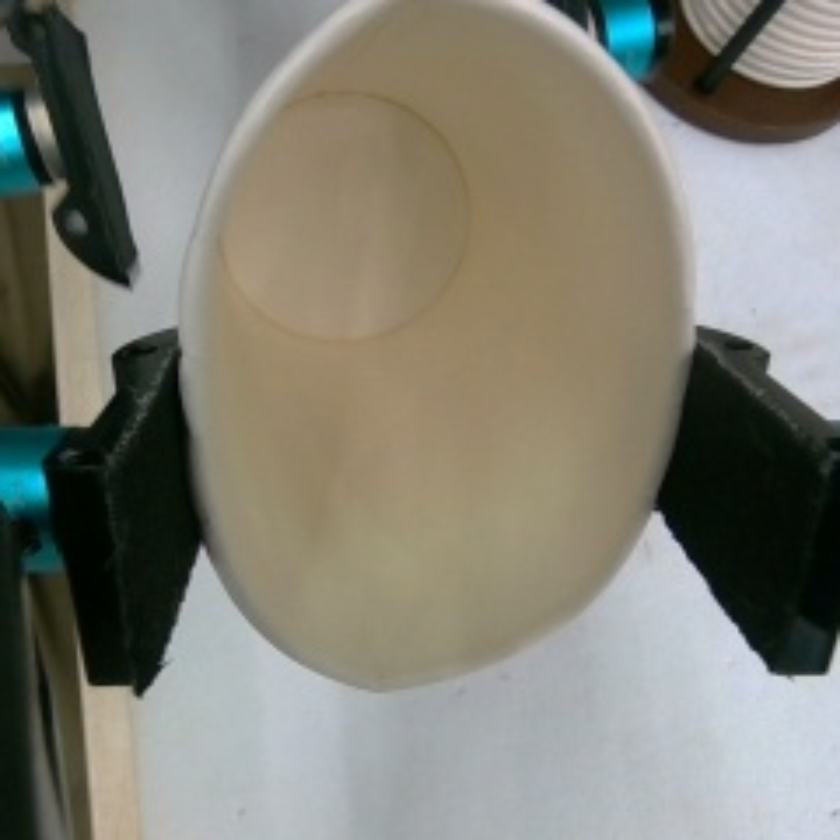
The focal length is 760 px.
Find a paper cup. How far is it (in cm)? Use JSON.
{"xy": [435, 351], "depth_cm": 16.1}
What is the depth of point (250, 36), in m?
0.28
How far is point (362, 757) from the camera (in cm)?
22.2
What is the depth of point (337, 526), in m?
0.12
